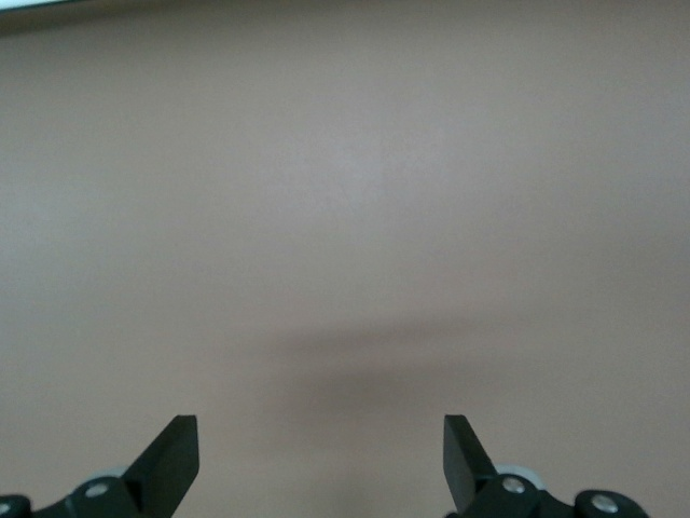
the camera and the surface at (59, 73) less than 0.32 m apart?
a) No
b) Yes
a) No
What depth would a depth sensor at the camera report for the surface at (347, 206)?
a) 1.203 m
b) 2.463 m
c) 0.587 m
c) 0.587 m
At what distance from the camera does the surface at (461, 291) appear?
a) 0.589 m
b) 0.342 m
a) 0.589 m
Estimate the distance that separates the surface at (554, 194) and the surface at (258, 205).
a) 0.125 m
b) 0.068 m
c) 0.412 m
d) 0.226 m
c) 0.412 m
please estimate depth for the surface at (554, 194)
a) 1.181 m
b) 0.276 m
c) 0.571 m
c) 0.571 m
From this vantage point, how far off is the surface at (350, 416)?
a) 2.645 m
b) 1.622 m
c) 0.610 m
d) 0.995 m
c) 0.610 m
From this vantage point, how far off is the surface at (258, 205)?
a) 0.592 m
b) 0.168 m
c) 0.090 m
d) 0.316 m
a) 0.592 m
